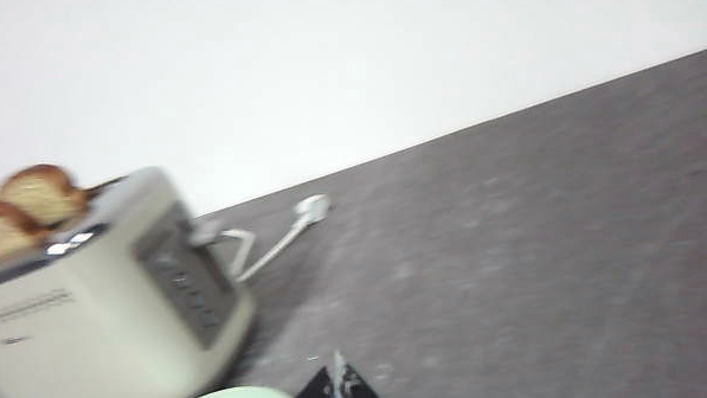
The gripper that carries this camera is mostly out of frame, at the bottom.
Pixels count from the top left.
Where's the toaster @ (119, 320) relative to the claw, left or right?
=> left
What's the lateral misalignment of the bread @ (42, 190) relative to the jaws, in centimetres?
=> left 23.0 cm
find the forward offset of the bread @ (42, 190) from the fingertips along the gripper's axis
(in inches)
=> 11.9 in
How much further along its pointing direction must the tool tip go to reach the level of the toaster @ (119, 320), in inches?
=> 9.8 in
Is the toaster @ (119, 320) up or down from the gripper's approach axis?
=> down
